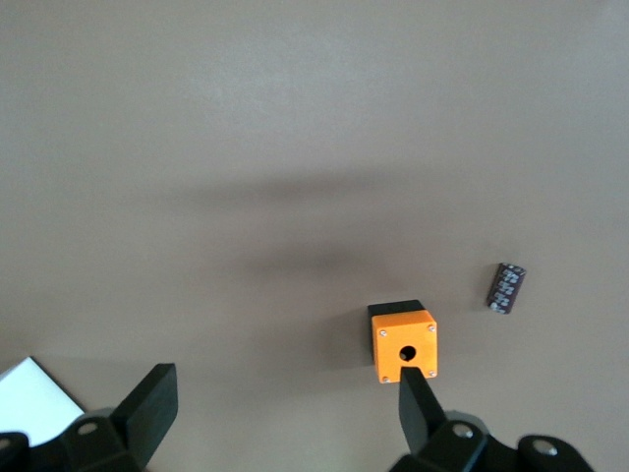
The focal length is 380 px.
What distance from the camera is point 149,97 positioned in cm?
42.2

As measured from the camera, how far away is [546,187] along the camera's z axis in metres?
0.478

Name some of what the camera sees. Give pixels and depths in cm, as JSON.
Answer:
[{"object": "orange cube", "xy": [404, 344], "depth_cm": 45.8}]

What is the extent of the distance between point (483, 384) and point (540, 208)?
26.7 centimetres

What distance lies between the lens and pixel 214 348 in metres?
0.514

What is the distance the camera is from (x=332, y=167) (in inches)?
17.94

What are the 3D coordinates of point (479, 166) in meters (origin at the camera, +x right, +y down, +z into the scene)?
(0.199, -0.087, 0.466)

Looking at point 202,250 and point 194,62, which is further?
point 202,250

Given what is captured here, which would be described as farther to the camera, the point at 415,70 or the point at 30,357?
the point at 30,357

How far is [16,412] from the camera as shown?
446mm

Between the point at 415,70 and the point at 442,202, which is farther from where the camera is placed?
the point at 442,202

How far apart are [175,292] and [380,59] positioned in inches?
14.82

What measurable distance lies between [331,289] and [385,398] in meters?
0.193

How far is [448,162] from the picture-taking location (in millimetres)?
462

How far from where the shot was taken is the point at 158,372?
0.139m

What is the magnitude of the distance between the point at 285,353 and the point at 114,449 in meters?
0.434

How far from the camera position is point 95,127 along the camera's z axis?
42.8cm

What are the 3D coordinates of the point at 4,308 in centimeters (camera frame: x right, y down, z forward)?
(-39.9, 9.0, 48.1)
